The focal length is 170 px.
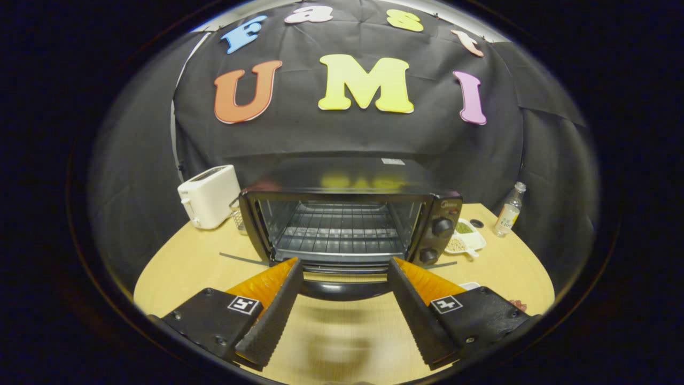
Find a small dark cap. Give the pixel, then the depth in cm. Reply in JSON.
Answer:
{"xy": [477, 223], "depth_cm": 42.9}

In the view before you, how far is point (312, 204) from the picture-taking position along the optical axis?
0.46m

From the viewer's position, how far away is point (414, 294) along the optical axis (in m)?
0.08

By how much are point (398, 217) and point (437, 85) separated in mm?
619

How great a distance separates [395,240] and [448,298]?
27.7cm

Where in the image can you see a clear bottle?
[509,210]

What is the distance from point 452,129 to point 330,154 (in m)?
0.50

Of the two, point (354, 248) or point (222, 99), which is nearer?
point (354, 248)

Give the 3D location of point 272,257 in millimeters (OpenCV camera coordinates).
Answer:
(-140, 134, 280)

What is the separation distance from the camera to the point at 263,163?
572mm

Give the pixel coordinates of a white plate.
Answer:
(469, 286)

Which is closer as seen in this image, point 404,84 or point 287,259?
point 287,259

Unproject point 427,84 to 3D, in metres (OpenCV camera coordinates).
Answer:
(0.316, -0.497, 0.474)

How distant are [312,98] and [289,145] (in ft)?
0.70

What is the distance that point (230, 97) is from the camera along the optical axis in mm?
449

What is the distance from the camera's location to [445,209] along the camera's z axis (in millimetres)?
217

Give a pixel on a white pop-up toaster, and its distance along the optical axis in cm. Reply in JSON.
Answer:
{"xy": [210, 195], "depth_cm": 36.9}

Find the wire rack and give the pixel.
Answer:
[336,231]

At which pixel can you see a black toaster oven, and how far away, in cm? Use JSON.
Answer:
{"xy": [347, 214], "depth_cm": 42.9}

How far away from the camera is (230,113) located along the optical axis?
1.572 feet

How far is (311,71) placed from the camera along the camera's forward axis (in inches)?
18.08

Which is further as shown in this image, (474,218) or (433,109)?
(433,109)

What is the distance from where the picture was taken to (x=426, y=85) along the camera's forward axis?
0.48 meters
